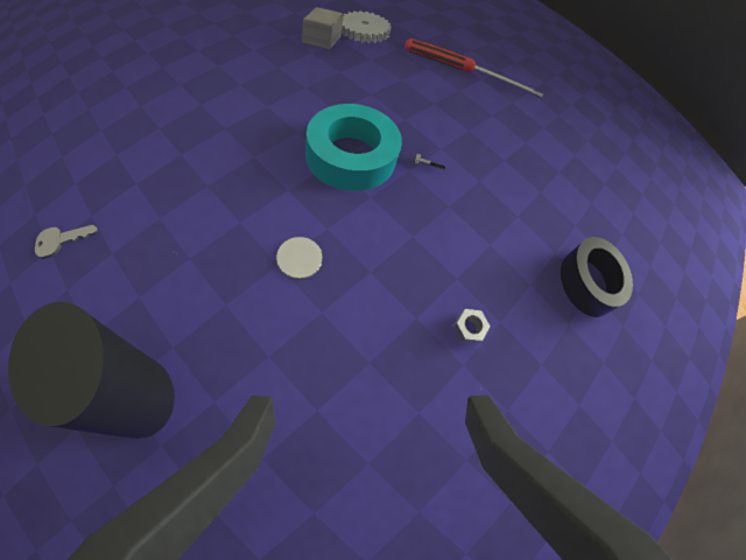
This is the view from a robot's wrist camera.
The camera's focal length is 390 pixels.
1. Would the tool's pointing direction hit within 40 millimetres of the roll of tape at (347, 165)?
no
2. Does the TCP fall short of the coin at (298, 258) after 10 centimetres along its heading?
no
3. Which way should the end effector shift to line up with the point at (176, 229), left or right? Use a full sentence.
From the hand's current position, the point at (176, 229) is to the left.
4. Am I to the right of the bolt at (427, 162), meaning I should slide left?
no
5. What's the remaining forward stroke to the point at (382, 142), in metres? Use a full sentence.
The approach depth from the fingertips to the point at (382, 142) is about 0.112 metres.
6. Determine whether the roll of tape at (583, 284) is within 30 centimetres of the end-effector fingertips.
yes
